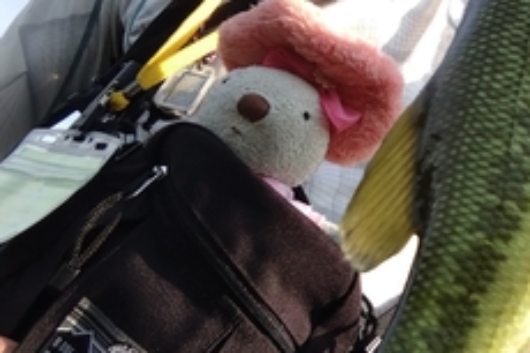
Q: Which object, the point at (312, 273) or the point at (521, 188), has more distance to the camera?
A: point at (312, 273)
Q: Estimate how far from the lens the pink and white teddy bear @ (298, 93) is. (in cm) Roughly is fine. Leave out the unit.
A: 68
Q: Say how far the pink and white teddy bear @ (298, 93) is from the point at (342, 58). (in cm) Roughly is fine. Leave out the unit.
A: 3
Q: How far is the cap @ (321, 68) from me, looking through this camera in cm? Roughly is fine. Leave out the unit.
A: 69
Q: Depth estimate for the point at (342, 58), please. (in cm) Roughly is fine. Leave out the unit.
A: 69
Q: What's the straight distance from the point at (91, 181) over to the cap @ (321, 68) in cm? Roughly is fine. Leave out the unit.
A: 14
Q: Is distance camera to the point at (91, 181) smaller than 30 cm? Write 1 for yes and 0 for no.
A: 0
